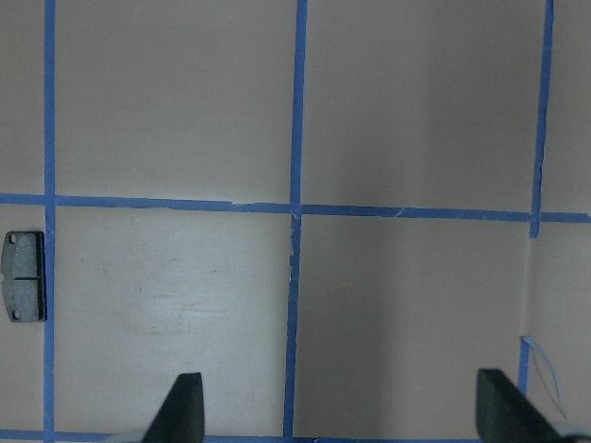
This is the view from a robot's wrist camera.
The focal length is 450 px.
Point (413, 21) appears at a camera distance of 43.3cm.
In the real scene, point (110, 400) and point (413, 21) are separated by 48.0cm, point to point.
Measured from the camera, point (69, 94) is 43.1cm away.
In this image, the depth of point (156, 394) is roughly 45.3cm.
